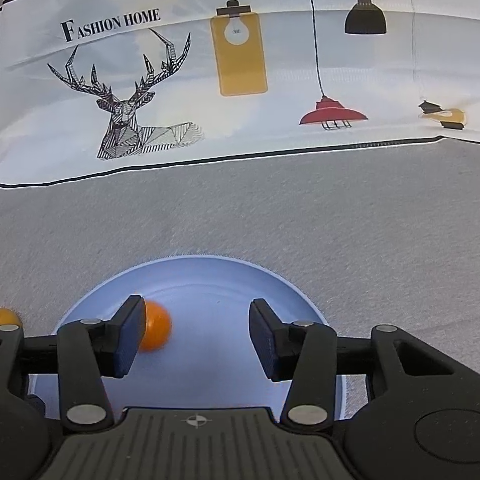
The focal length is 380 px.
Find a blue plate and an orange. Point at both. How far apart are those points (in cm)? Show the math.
Blue plate: at (208, 364), depth ≈ 23.6 cm
Orange: at (157, 319), depth ≈ 24.1 cm
Difference across the image ≈ 4.5 cm
Depth difference = 24.1 − 23.6 = 0.5 cm
Straight-line distance = √(difference across the image² + depth difference²) = √(4.5² + 0.5²) = 4.5 cm
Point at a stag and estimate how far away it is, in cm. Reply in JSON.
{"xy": [127, 138], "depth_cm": 44.2}
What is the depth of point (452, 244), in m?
0.263
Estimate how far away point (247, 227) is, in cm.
31.6
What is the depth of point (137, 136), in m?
0.441
